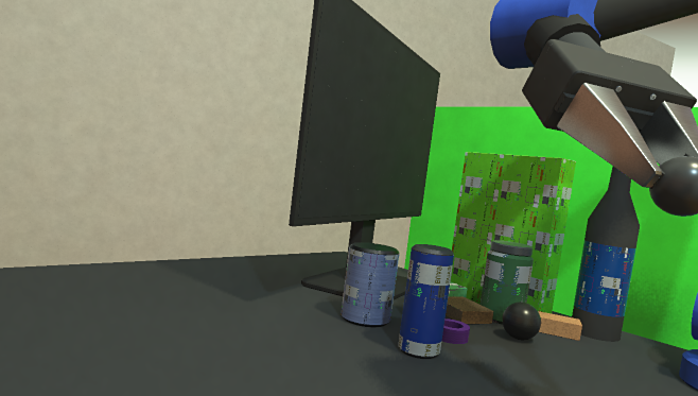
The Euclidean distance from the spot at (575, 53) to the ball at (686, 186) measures 15.3 cm.
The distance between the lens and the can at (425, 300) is 57.5 cm.
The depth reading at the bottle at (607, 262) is 74.4 cm.
